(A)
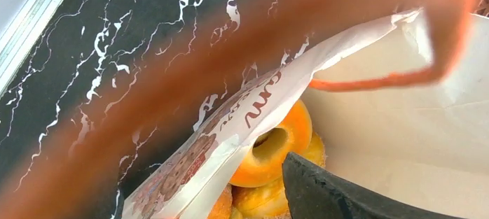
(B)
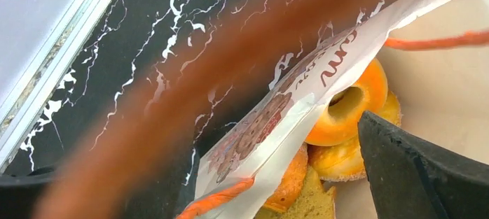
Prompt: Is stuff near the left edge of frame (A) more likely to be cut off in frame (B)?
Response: no

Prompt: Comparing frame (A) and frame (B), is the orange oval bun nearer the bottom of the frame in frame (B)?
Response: no

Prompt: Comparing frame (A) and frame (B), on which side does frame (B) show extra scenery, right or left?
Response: left

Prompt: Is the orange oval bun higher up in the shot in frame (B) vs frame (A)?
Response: yes

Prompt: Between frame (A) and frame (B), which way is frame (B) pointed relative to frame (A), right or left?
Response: left

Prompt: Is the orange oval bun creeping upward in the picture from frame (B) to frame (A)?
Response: no

